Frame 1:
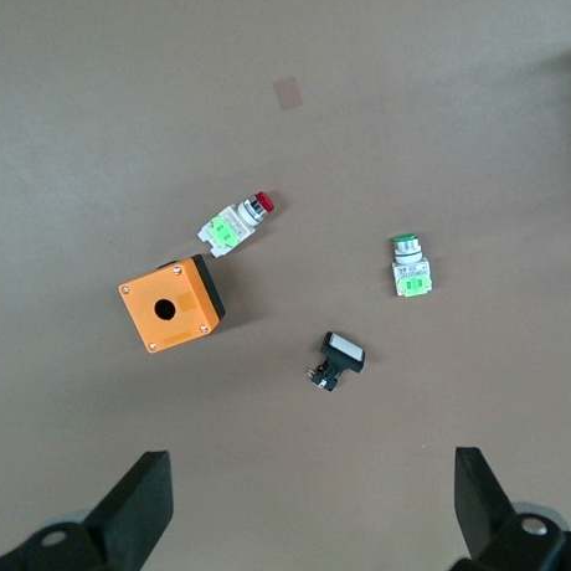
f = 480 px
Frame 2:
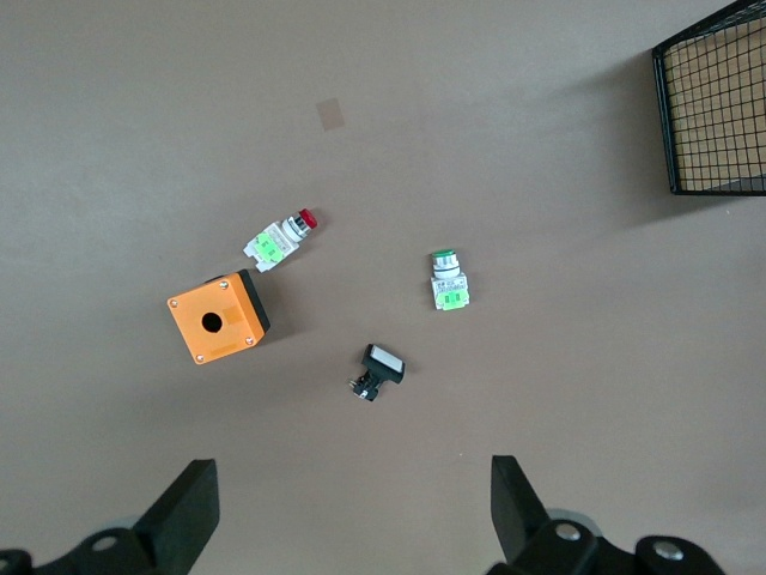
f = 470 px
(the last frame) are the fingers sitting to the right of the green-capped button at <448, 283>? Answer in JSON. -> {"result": false}
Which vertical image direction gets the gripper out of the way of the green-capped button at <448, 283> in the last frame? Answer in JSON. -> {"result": "down"}
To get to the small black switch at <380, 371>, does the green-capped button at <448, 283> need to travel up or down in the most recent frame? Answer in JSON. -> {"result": "down"}
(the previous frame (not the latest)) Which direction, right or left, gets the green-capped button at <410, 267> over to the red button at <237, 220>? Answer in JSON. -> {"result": "left"}
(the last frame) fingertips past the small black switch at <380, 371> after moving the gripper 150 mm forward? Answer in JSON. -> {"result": false}
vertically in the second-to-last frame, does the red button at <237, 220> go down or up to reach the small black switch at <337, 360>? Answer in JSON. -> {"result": "down"}
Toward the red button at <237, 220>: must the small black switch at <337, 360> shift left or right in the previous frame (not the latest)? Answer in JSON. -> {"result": "left"}
